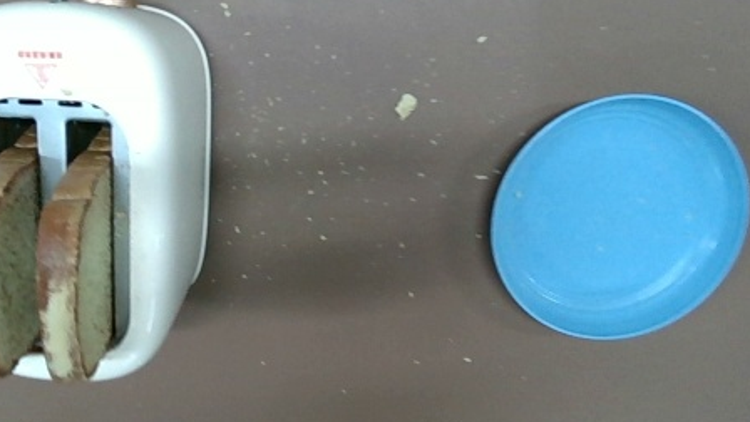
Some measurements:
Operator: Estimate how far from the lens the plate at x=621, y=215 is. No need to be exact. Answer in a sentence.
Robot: In this image, the depth of the plate at x=621, y=215 is roughly 52 cm.
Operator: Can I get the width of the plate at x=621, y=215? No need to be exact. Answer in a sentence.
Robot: The physical width of the plate at x=621, y=215 comes out to 20 cm.
